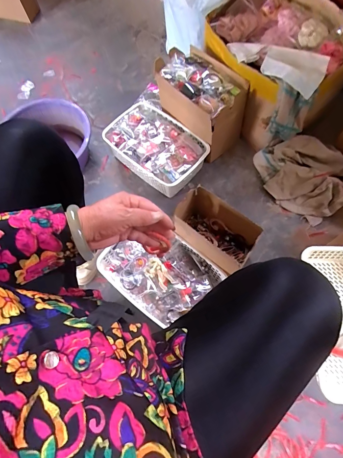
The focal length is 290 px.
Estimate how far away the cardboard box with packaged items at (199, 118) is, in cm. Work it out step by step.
Edges: (157, 58), (232, 145)
Physical size: about 33.7 cm
Size in pixels = sqrt((232 - 157)^2 + (145 - 58)^2) = 115 px
Distance from the camera = focal length * physical size / size in pixels = 290 * 33.7 / 115 = 85.0 cm
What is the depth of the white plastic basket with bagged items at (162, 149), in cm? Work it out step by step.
Edges: (115, 118), (193, 178)
Physical size: about 29.6 cm
Size in pixels = sqrt((193 - 115)^2 + (178 - 118)^2) = 98 px
Distance from the camera = focal length * physical size / size in pixels = 290 * 29.6 / 98 = 87.6 cm
